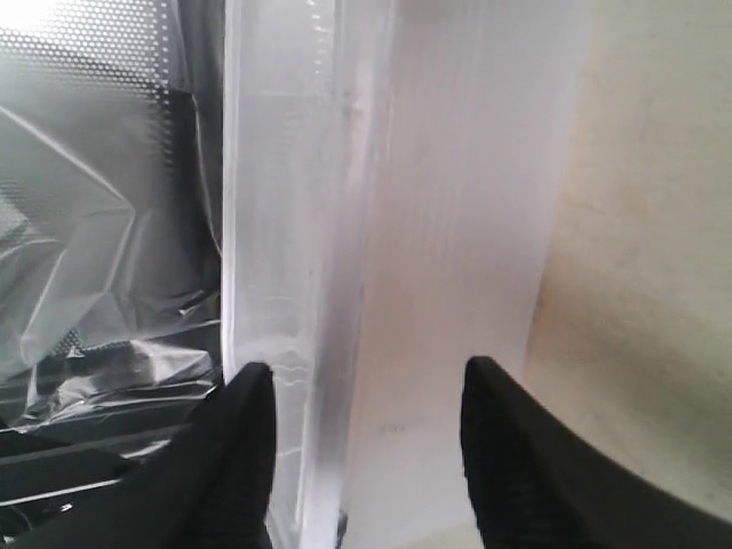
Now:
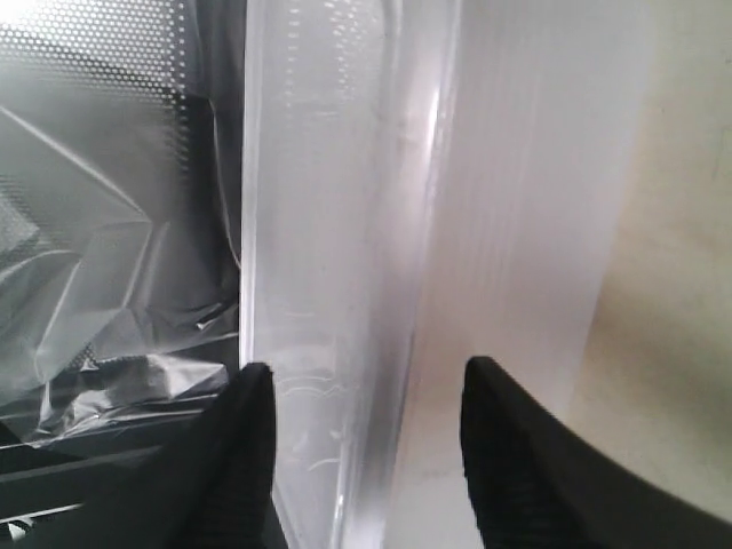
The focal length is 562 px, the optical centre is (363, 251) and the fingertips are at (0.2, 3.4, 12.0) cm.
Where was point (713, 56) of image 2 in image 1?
[644, 29]
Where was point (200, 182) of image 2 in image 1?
[183, 174]
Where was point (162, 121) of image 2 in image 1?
[147, 115]
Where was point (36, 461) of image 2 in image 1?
[23, 446]
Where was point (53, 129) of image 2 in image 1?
[44, 124]
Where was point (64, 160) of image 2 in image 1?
[53, 153]
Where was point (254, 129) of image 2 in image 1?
[232, 120]
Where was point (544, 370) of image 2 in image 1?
[493, 345]
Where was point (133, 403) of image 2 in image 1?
[118, 389]
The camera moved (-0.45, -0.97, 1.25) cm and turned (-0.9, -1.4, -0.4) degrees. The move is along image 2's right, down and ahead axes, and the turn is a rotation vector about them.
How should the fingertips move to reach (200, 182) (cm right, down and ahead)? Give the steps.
Same point in image 1: (183, 174)
Lens distortion: small
With the camera's turn undone = (183, 174) rotated by (0.9, 1.4, 0.4) degrees = (198, 164)
Disparity in y = 164 - 182 = -18 px
Pixels from centre = 164 - 251 = -87 px
Depth = (focal length × move down - pixels from centre × move ahead) / disparity = (562 × (-0.97) - (-87) × 1.25) / (-18) = (-545.14 - (-108.75)) / (-18) = -436.39 / (-18) = 24.2 cm
Right of the camera = (x - centre x) × depth / focal length = (200 - 363) × 24.2 / 562 = -7.0 cm
Down from the camera = (y - centre y) × depth / focal length = (182 - 251) × 24.2 / 562 = -3.0 cm
From the fingertips = (right, down, depth) - fingertips = (-7.0, -3.0, 24.2) - (0.2, 3.4, 12.0) = (-7.2, -6.4, 12.2) cm
Is that point where the fingertips would close? no
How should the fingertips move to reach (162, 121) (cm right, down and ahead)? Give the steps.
Same point in image 1: (147, 115)
Lens distortion: small
With the camera's turn undone = (147, 115) rotated by (0.9, 1.4, 0.4) degrees = (163, 105)
Disparity in y = 105 - 121 = -16 px
Pixels from centre = 105 - 251 = -146 px
Depth = (focal length × move down - pixels from centre × move ahead) / disparity = (562 × (-0.97) - (-146) × 1.25) / (-16) = (-545.14 - (-182.5)) / (-16) = -362.64 / (-16) = 22.7 cm
Right of the camera = (x - centre x) × depth / focal length = (162 - 363) × 22.7 / 562 = -8.1 cm
Down from the camera = (y - centre y) × depth / focal length = (121 - 251) × 22.7 / 562 = -5.3 cm
From the fingertips = (right, down, depth) - fingertips = (-8.1, -5.3, 22.7) - (0.2, 3.4, 12.0) = (-8.3, -8.7, 10.7) cm
Is that point where the fingertips would close? no
